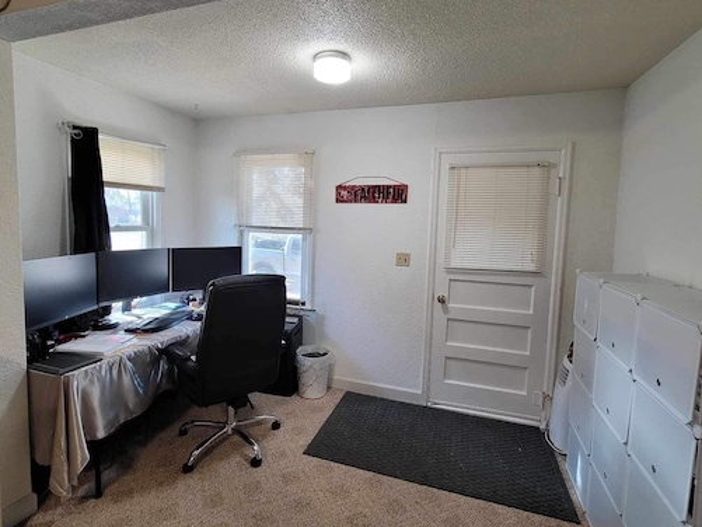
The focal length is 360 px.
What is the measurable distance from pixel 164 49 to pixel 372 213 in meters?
1.79

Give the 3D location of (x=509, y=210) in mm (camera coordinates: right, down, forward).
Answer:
(1162, -396, 2715)

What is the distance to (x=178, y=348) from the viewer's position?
7.27 feet

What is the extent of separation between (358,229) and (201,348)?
159 cm

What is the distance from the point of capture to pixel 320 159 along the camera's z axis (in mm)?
3055

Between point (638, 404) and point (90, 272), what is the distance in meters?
2.87

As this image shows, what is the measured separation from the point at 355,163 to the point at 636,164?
1.87 m

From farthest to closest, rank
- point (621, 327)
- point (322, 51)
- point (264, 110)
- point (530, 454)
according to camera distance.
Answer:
point (264, 110) → point (530, 454) → point (322, 51) → point (621, 327)

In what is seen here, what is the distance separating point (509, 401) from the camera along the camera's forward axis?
9.37ft

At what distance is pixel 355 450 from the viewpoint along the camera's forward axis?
2.39 metres

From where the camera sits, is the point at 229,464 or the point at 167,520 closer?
the point at 167,520

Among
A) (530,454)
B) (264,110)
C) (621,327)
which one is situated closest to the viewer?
(621,327)

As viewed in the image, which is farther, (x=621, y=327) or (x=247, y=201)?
(x=247, y=201)

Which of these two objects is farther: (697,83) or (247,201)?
(247,201)

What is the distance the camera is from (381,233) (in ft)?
9.83

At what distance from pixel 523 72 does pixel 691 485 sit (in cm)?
209

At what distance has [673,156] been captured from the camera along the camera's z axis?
1867 mm

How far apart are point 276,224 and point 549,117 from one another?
7.47 feet

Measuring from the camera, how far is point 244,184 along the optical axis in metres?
3.24

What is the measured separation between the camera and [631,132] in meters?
2.34

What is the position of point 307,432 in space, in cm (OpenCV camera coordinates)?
(-31, 116, 254)

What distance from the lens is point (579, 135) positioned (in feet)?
8.30

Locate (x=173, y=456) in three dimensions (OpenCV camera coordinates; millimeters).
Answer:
(-1091, 1168, 2210)
